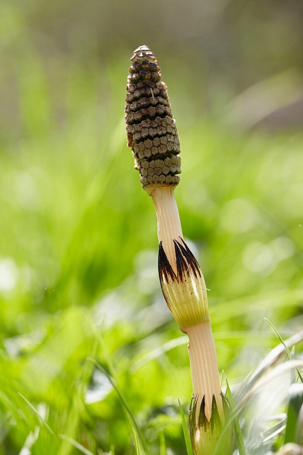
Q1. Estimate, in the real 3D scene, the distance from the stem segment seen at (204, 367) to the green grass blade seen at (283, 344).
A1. 0.019 m

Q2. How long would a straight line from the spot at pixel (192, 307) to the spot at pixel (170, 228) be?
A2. 0.019 m

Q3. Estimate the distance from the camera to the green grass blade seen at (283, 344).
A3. 0.153 m

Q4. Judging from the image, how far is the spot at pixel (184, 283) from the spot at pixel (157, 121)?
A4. 0.037 m

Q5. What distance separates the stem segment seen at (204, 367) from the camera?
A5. 0.149 m

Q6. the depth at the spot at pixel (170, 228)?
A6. 0.154 m

